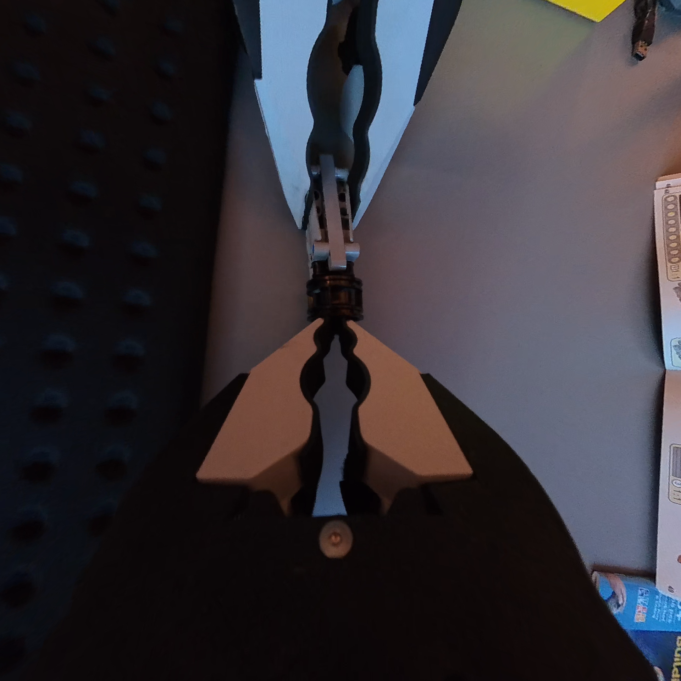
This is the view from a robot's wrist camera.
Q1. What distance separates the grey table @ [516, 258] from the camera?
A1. about 21.4 cm

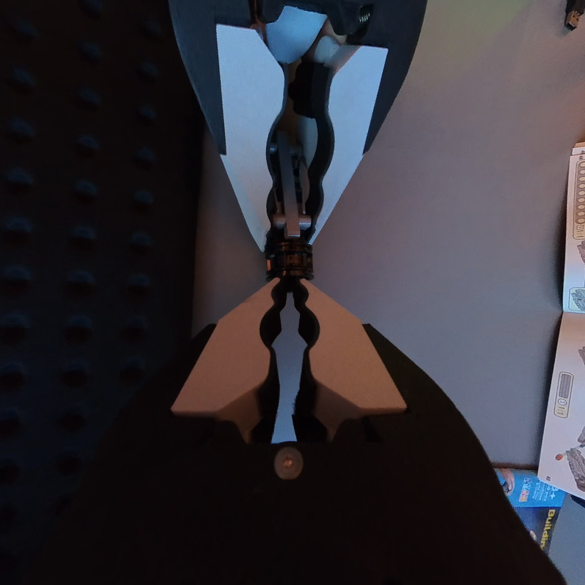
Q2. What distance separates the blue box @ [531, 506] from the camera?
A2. about 26.1 cm

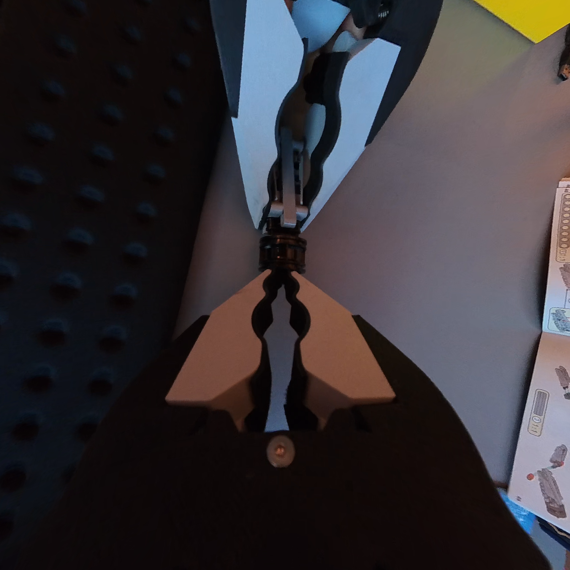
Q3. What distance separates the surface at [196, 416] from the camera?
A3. about 6.1 cm

